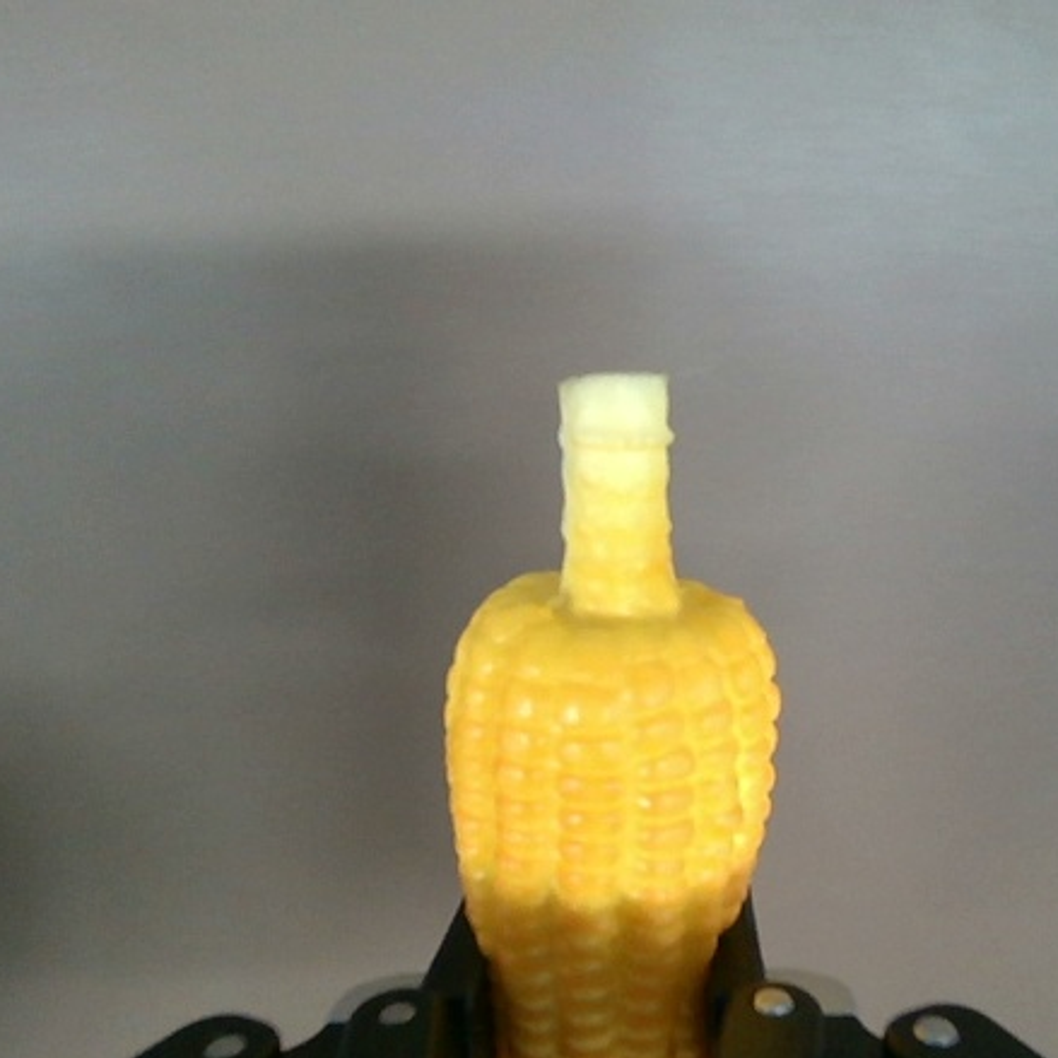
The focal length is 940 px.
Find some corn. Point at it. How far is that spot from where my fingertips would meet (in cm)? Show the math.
Where the fingertips would meet: at (609, 921), depth ≈ 16.4 cm
Corn: at (608, 688), depth ≈ 12.6 cm
Ahead = object depth - fingertip depth = 12.6 - 16.4 = -3.8 cm
Right of the fingertips ≈ 0.2 cm
Down from the fingertips ≈ -4.5 cm
Distance = √(ahead² + right² + down²) = √((-3.8)² + 0.2² + (-4.5)²) = 5.9 cm
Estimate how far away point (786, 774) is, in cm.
35.2
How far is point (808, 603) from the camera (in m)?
0.327
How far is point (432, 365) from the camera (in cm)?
29.6
